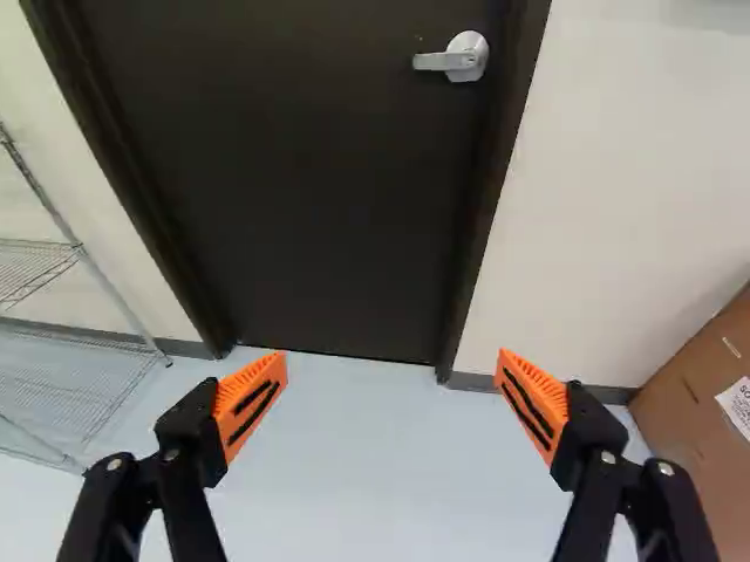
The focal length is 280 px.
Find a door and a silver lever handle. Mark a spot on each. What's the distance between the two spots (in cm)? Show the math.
Door: at (293, 186), depth ≈ 75.0 cm
Silver lever handle: at (456, 57), depth ≈ 51.2 cm
Difference in the image plane ≈ 40.8 cm
Depth difference = 75.0 − 51.2 = 23.8 cm
Total distance = √(difference in the image plane² + depth difference²) = √(40.8² + 23.8²) = 47.2 cm
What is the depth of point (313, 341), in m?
1.14
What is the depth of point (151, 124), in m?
0.70
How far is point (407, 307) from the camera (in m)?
0.96
